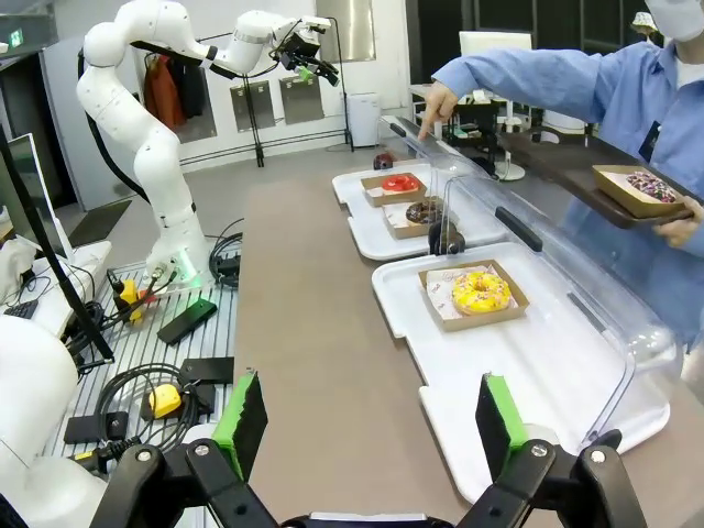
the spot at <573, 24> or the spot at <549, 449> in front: the spot at <549, 449>
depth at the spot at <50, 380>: 12.1 inches
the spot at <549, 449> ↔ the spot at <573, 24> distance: 212.1 inches
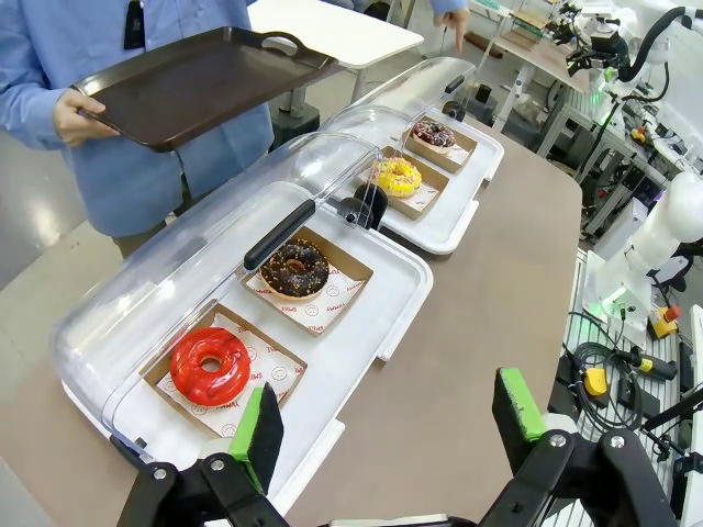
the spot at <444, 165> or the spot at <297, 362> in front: the spot at <297, 362>
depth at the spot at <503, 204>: 30.4 inches
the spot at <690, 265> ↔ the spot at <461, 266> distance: 80.4 inches
